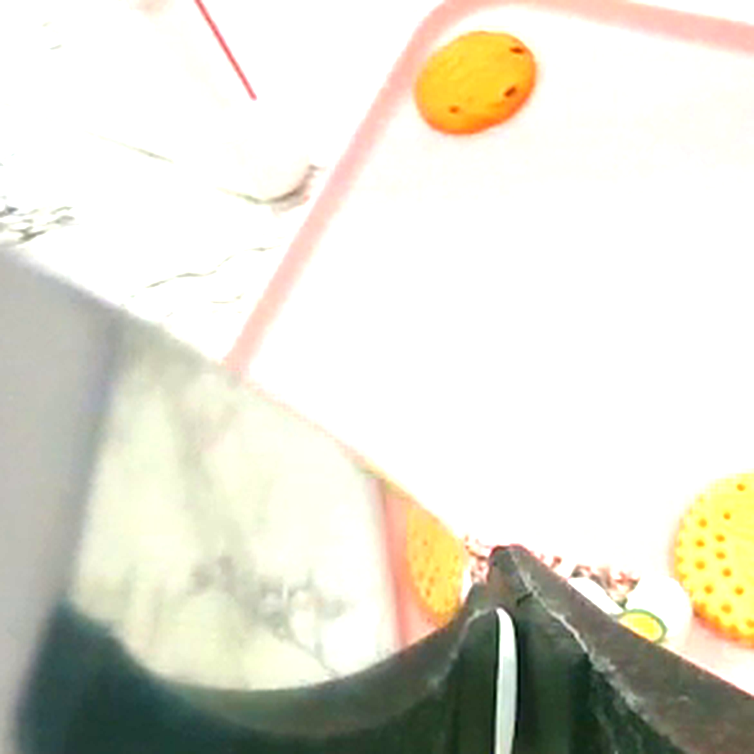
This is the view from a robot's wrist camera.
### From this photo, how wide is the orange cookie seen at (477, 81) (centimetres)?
Something like 4.4 centimetres.

